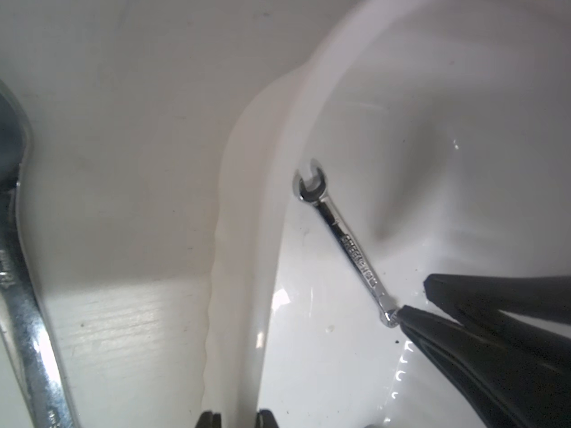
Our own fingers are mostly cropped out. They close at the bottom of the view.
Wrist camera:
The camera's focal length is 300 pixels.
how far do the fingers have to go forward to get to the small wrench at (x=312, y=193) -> 6.5 centimetres.
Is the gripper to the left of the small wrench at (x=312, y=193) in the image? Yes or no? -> yes
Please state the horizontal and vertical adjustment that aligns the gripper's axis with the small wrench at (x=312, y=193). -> Right: 3.1 centimetres; up: 5.0 centimetres.
